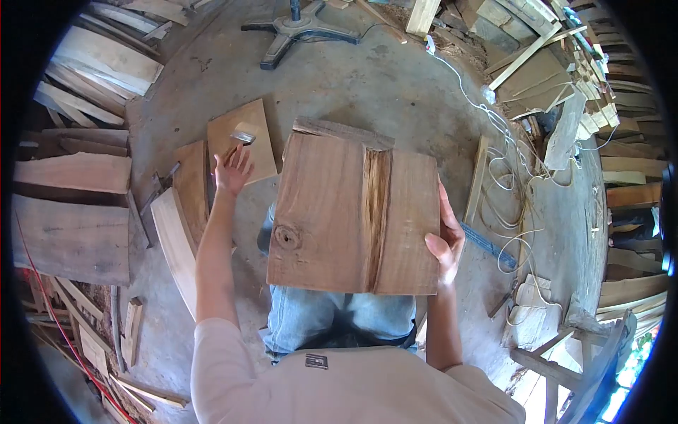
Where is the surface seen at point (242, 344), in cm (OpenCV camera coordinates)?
(-12.2, 15.3, 21.1)

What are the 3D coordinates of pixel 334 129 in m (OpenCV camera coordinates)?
(-0.026, -0.277, 0.631)

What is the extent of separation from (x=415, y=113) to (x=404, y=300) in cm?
73.4

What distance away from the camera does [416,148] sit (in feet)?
2.484

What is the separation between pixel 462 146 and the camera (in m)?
0.785

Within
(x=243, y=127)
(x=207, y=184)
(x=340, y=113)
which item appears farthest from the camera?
(x=340, y=113)

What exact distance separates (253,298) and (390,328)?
50.9 cm

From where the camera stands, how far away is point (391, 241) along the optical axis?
9.45 inches

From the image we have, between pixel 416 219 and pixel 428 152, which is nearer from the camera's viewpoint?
pixel 416 219

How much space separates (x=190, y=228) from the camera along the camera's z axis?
1.942ft

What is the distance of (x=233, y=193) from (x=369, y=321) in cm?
38.5

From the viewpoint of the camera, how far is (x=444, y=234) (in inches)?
10.68

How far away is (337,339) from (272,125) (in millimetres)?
702

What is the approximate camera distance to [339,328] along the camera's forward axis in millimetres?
408

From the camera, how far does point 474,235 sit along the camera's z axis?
0.733 metres

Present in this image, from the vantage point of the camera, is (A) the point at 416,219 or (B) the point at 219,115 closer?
(A) the point at 416,219

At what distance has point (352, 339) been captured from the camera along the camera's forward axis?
38.7 cm

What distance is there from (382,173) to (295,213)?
0.376 ft

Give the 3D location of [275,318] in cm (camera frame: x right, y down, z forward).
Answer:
(-12.4, 18.3, 35.5)

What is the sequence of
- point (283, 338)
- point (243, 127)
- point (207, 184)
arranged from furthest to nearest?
point (207, 184)
point (243, 127)
point (283, 338)

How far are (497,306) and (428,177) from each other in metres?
0.882

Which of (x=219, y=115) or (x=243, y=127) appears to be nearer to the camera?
(x=243, y=127)

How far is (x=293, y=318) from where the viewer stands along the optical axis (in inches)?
12.35
